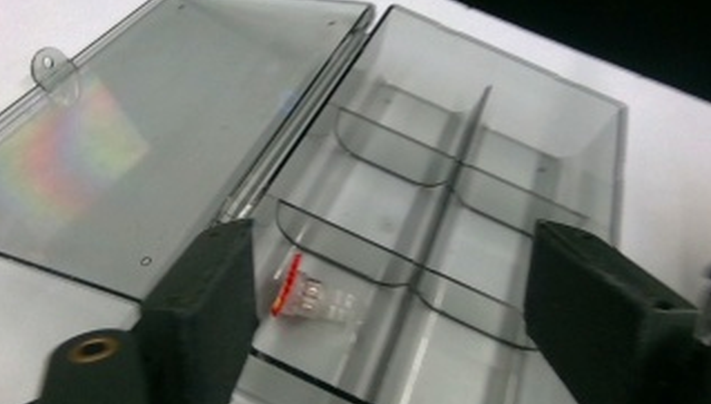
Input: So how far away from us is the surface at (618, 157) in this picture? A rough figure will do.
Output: 21 centimetres.
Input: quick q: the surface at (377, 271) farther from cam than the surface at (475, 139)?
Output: No.
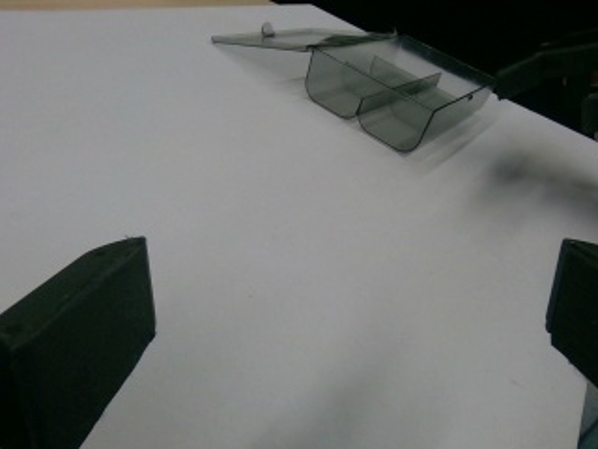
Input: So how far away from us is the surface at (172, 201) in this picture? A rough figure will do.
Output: 23 centimetres.
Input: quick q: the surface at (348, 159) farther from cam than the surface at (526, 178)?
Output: No.
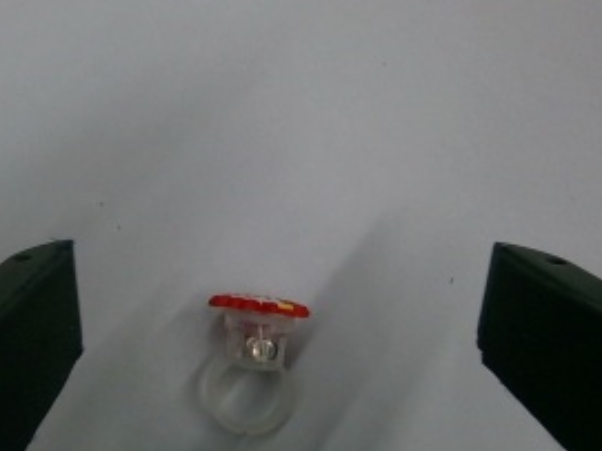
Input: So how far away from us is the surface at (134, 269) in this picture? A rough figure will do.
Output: 13 centimetres.
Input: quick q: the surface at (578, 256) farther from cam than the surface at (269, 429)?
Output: Yes.
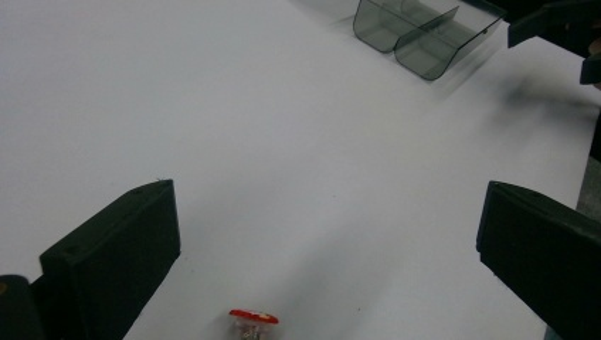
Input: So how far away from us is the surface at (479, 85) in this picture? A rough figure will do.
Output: 36 centimetres.
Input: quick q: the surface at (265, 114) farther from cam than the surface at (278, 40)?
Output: No.
